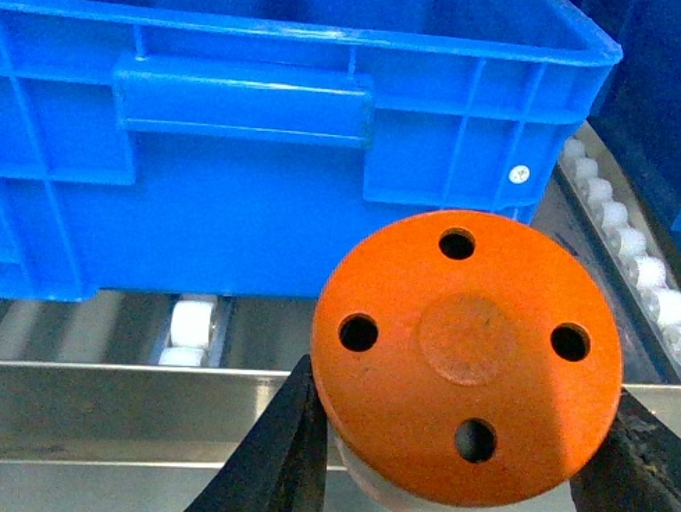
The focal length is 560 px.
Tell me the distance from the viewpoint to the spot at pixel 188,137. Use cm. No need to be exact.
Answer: Maybe 24cm.
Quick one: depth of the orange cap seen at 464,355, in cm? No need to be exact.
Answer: Looks like 7cm.
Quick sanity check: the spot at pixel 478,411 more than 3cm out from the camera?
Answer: Yep
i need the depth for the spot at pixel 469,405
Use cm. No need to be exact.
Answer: The camera is 7cm from the spot at pixel 469,405.
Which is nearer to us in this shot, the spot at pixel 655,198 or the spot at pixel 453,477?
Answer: Pretty sure it's the spot at pixel 453,477.
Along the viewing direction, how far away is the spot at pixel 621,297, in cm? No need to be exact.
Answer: It's 40cm away.
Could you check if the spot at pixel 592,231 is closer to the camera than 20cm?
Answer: Nope
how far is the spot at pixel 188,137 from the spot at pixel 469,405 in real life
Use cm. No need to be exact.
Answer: Roughly 20cm in a straight line.
